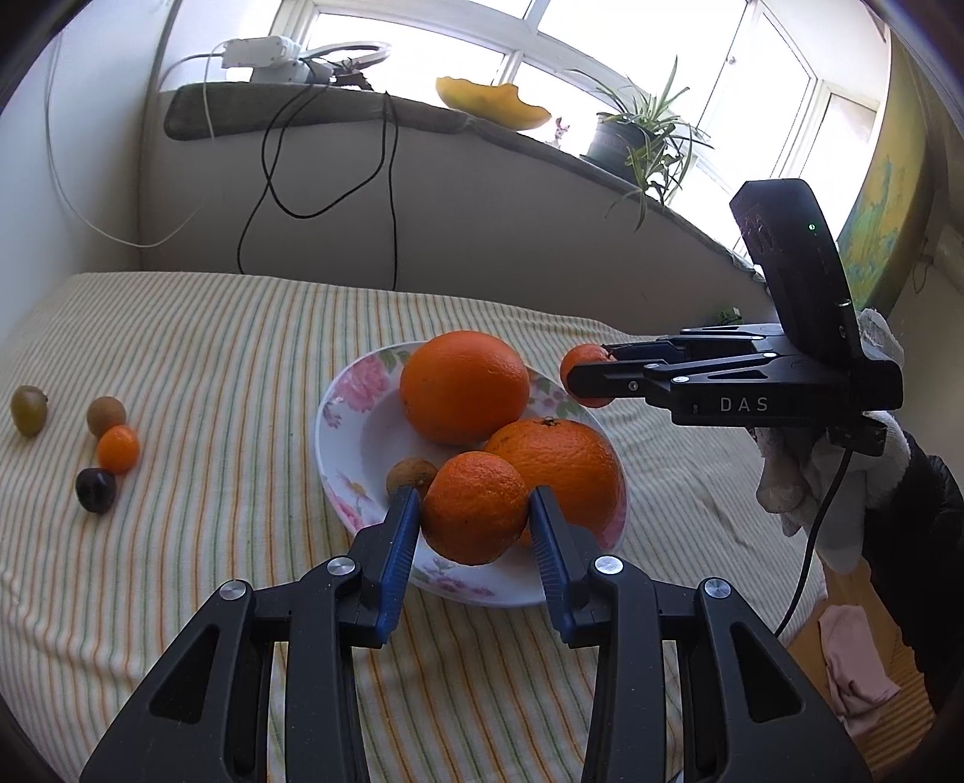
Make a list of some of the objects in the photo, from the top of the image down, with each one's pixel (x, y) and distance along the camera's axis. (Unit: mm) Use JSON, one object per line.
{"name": "yellow bowl", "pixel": [501, 105], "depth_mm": 378}
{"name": "potted green plant", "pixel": [645, 144], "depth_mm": 412}
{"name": "white floral plate", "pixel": [362, 430], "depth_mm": 188}

